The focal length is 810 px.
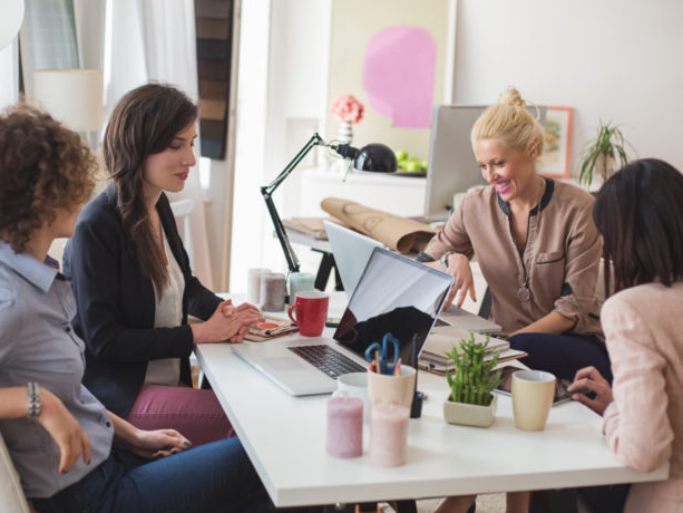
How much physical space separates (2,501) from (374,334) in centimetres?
85

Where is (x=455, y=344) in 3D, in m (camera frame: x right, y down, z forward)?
(0.26, 0.20, 1.84)

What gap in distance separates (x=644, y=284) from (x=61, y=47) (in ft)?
9.11

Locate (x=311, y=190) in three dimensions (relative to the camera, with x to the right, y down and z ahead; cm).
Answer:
(-19, -42, 508)

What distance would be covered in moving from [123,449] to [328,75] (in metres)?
3.87

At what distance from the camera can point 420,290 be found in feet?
5.60

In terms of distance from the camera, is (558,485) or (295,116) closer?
(558,485)

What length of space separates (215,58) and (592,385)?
3.49 m

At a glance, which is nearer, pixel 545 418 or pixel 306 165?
pixel 545 418

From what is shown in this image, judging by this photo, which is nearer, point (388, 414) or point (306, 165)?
point (388, 414)

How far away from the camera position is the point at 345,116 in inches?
201

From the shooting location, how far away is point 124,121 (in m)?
1.95

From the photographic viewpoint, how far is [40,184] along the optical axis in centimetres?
130

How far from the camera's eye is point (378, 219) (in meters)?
2.92

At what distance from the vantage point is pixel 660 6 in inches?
204

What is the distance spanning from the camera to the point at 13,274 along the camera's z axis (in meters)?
1.31

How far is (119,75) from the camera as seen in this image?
153 inches

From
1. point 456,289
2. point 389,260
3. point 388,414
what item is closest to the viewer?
point 388,414

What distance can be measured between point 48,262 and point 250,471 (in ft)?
2.63

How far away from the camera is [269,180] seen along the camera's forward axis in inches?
216

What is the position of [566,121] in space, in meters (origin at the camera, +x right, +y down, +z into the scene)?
(1.44, -0.87, 5.24)

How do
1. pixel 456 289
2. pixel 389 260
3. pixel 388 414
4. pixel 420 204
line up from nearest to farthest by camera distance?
pixel 388 414 < pixel 389 260 < pixel 456 289 < pixel 420 204

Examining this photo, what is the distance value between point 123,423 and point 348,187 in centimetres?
346
